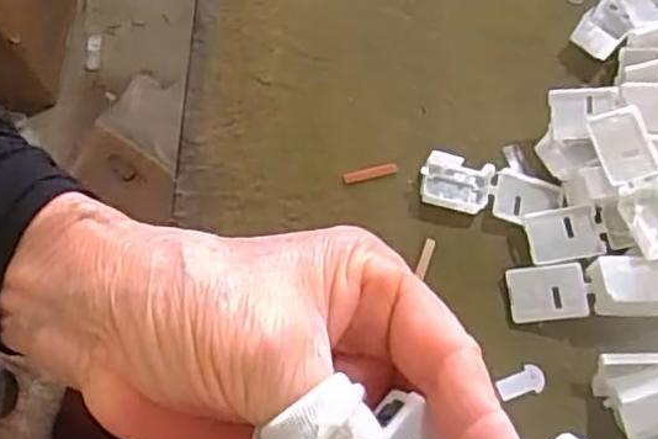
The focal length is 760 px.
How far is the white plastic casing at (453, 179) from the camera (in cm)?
29.7
